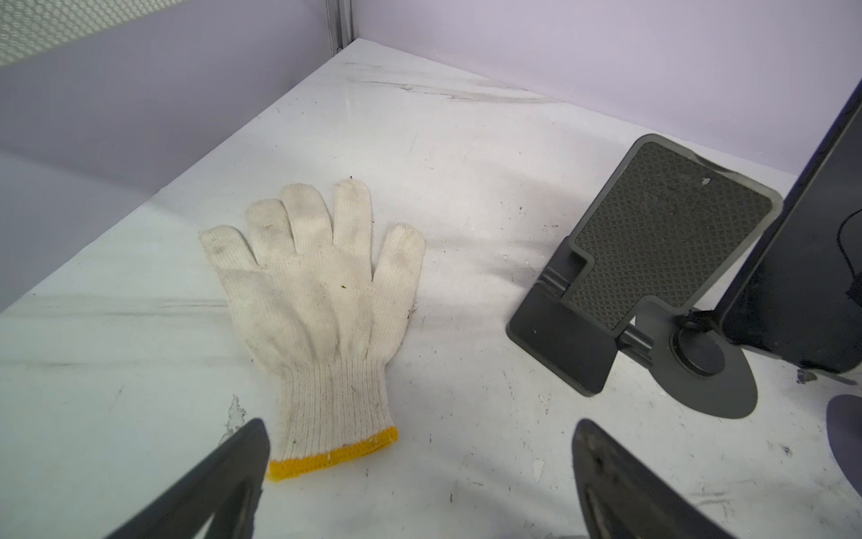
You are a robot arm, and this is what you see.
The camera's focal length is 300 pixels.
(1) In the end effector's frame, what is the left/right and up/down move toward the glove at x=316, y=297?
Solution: Move 75 millimeters to the left and 26 millimeters down.
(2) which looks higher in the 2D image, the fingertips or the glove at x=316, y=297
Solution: The glove at x=316, y=297 is higher in the 2D image.
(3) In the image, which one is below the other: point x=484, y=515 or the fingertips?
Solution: In the image, point x=484, y=515 is below the fingertips.
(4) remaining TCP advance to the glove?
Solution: Looks like 117 millimeters.
